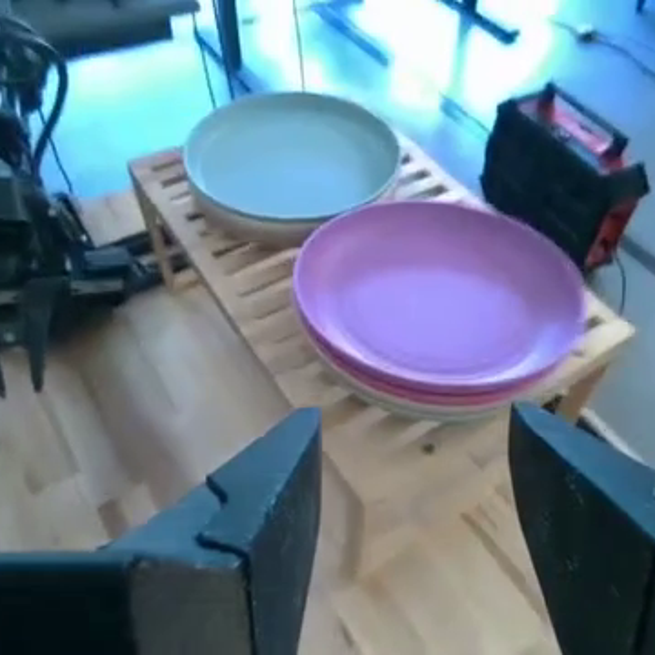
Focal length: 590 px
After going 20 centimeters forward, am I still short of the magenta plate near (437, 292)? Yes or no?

yes

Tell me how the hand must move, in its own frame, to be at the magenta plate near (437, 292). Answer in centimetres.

right: 4.2 centimeters, down: 6.7 centimeters and forward: 30.5 centimeters

